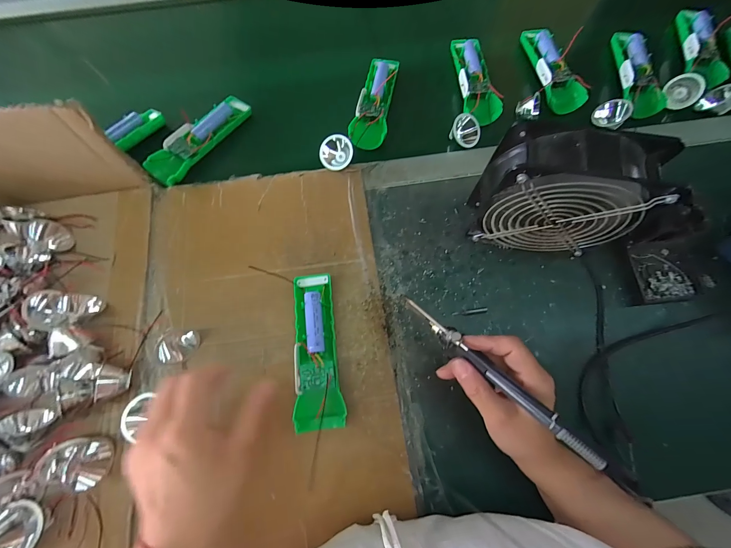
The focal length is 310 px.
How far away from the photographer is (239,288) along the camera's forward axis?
37.3cm

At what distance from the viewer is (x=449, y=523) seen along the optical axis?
26.1cm

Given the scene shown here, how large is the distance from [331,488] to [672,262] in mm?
449

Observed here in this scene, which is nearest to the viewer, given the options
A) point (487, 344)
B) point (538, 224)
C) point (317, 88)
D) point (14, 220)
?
point (487, 344)

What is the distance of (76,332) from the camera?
32.0 centimetres

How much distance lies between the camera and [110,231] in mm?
376

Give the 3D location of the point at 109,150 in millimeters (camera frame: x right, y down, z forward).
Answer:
(-280, -135, 342)

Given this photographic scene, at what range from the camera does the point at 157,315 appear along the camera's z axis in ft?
1.170

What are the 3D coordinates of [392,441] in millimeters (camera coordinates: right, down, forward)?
(27, 172, 322)

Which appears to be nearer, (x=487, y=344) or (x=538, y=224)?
(x=487, y=344)

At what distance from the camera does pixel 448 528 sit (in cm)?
25.1

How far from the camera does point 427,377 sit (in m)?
0.345

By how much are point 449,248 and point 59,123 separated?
16.76 inches

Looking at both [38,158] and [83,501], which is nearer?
[83,501]

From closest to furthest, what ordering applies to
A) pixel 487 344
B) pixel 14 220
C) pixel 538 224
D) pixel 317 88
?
pixel 487 344, pixel 538 224, pixel 14 220, pixel 317 88

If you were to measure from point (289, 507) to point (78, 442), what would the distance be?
206 millimetres

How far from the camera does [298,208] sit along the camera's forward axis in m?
0.395

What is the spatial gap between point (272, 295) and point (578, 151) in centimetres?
32.7

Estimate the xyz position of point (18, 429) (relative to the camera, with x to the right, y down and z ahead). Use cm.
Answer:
(-32.6, 14.6, 29.5)

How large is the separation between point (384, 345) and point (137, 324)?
0.906 ft

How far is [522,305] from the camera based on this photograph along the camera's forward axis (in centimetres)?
36.3

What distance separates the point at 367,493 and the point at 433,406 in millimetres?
107

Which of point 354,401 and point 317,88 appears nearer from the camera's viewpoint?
point 354,401
